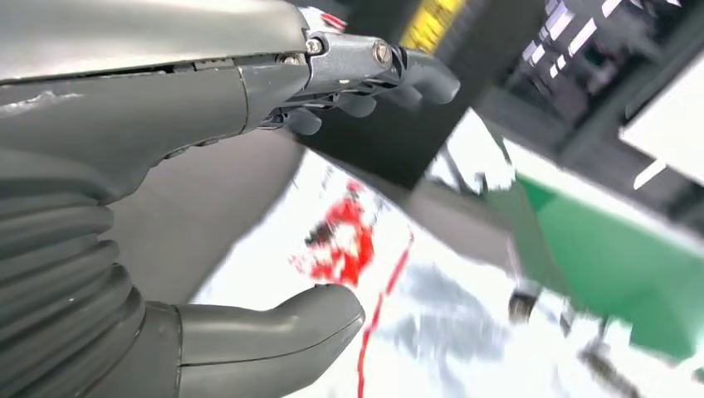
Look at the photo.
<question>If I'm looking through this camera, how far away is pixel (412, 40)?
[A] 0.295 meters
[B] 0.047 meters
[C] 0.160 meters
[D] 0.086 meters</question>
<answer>A</answer>
